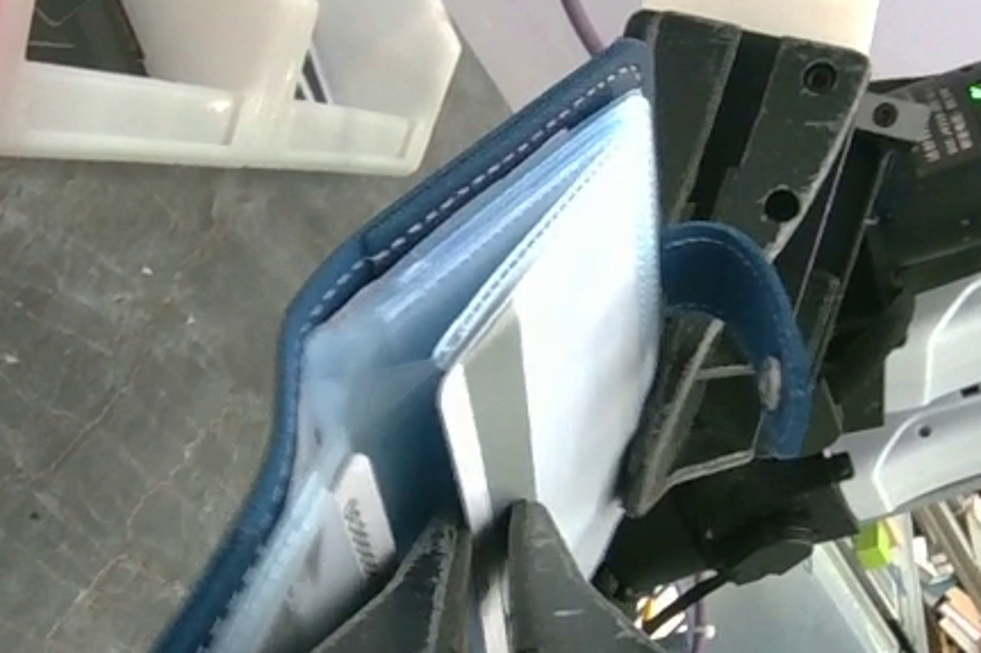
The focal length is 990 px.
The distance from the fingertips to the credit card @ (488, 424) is 2.3 centimeters.
